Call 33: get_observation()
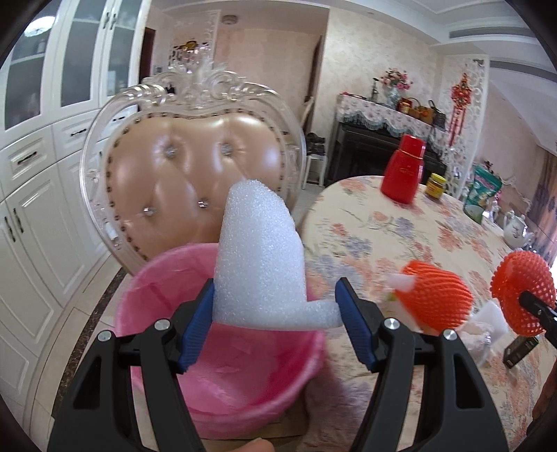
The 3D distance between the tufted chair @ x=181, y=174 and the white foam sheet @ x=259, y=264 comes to 36.0 cm.
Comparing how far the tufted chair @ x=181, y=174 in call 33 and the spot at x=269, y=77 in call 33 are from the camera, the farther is the spot at x=269, y=77 in call 33.
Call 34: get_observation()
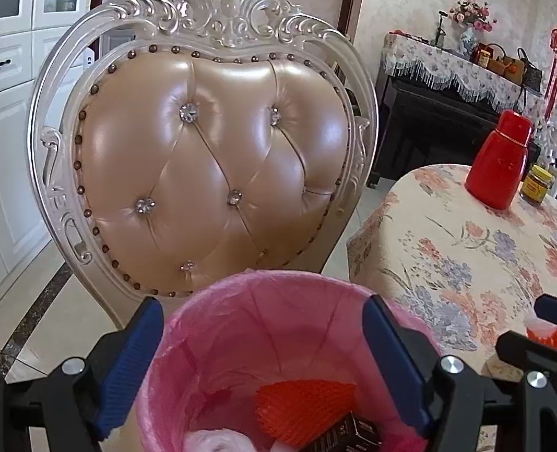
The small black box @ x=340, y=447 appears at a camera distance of 25.9 cm.
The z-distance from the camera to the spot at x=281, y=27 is 41.7 cm.
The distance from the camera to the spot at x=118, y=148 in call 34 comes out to 33.8 cm.
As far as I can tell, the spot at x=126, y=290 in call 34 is 43.0 cm from the camera.
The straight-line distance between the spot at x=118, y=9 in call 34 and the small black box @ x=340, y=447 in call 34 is 54.0 cm.
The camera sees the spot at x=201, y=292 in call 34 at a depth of 25.4 cm.
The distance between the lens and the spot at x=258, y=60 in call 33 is 293.6 cm.
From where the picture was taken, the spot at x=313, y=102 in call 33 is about 235.6 cm away.
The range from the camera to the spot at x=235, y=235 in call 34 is 46.3 cm.
